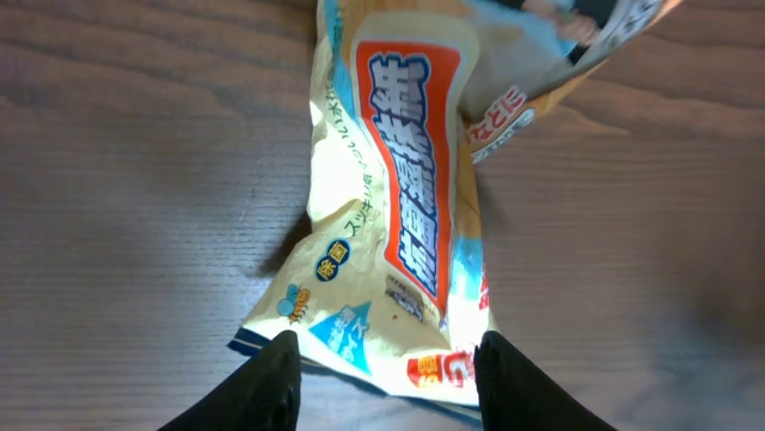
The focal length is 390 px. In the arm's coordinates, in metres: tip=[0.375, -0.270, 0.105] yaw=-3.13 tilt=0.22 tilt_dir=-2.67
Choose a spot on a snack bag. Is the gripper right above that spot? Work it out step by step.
Snack bag: at (442, 71)
Going straight down, the gripper lands at: (349, 232)
Gap right in the picture: about 0.020 m
Gap up in the picture: about 0.065 m
Picture right, in the arm's axes = (cos(yaw), sin(yaw)) = (cos(-3.13), sin(-3.13)) = (-1.000, -0.012)
Picture up, in the arm's axes = (-sin(yaw), cos(yaw)) = (0.012, -1.000)
Move = gap right * picture right + gap up * picture up = 0.020 * (-1.000, -0.012) + 0.065 * (0.012, -1.000) = (-0.019, -0.065) m
New position = tip + move = (0.375, -0.270) + (-0.019, -0.065) = (0.356, -0.335) m
Length of the move = sqrt((-0.019)^2 + (-0.065)^2) = 0.068 m
Lined up (within 0.02 m)? 0.068 >= 0.02, so no
